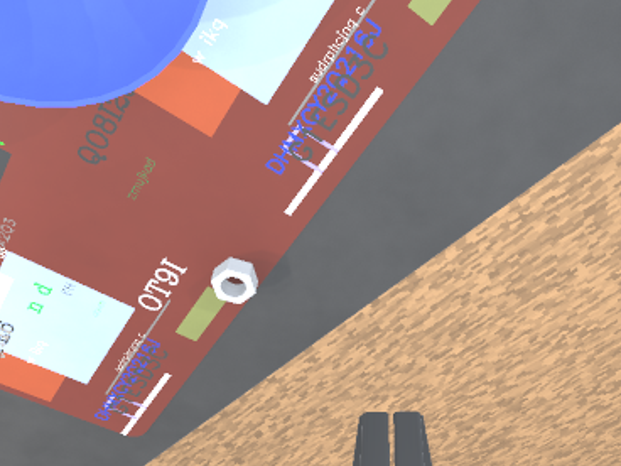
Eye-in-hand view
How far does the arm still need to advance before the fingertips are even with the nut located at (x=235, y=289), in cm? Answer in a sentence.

Counting only the direction the gripper points, the nut located at (x=235, y=289) is ahead of the jaw tips by 23.5cm.

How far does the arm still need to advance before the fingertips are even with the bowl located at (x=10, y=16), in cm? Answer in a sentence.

Counting only the direction the gripper points, the bowl located at (x=10, y=16) is ahead of the jaw tips by 21.8cm.

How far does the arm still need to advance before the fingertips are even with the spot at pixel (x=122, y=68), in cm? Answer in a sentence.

Counting only the direction the gripper points, the spot at pixel (x=122, y=68) is ahead of the jaw tips by 20.2cm.

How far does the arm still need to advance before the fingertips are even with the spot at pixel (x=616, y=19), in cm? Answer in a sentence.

Counting only the direction the gripper points, the spot at pixel (x=616, y=19) is ahead of the jaw tips by 24.2cm.

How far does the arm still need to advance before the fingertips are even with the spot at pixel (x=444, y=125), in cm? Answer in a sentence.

Counting only the direction the gripper points, the spot at pixel (x=444, y=125) is ahead of the jaw tips by 24.2cm.

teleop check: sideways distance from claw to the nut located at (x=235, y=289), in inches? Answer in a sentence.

To be in line with the nut located at (x=235, y=289), the fingertips should slide 3.9in to the left.

